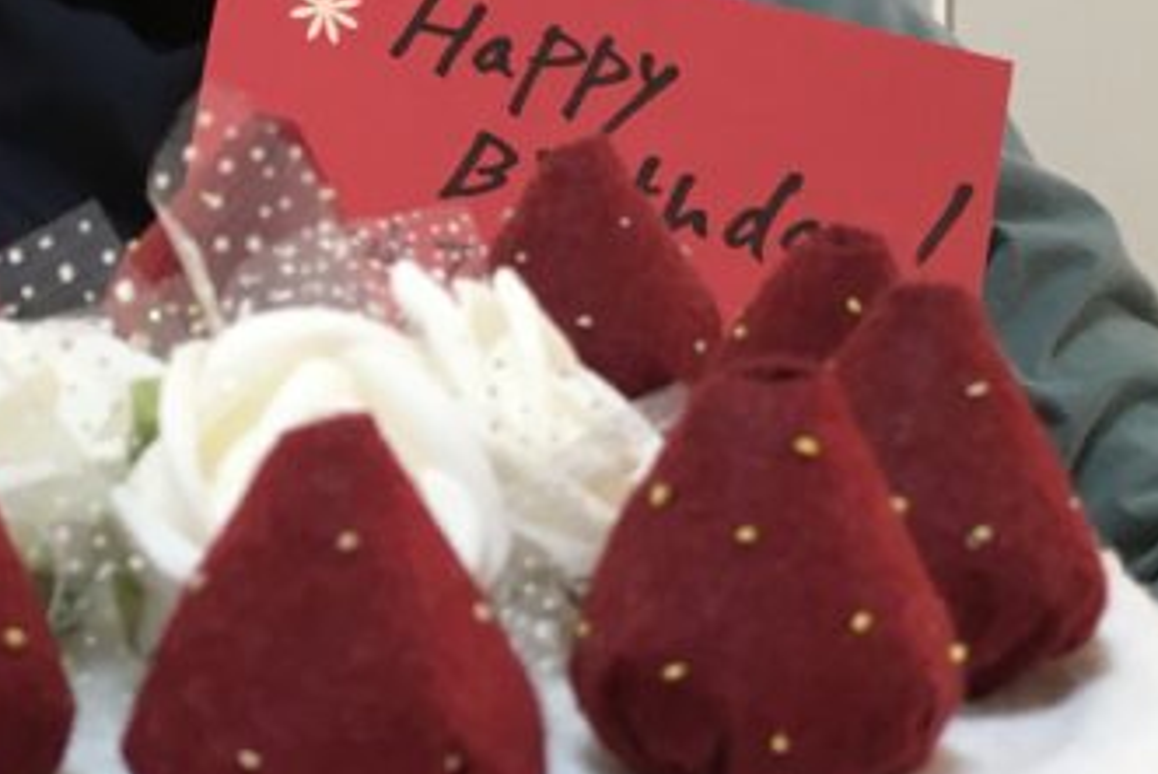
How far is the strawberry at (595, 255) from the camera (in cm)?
60.3
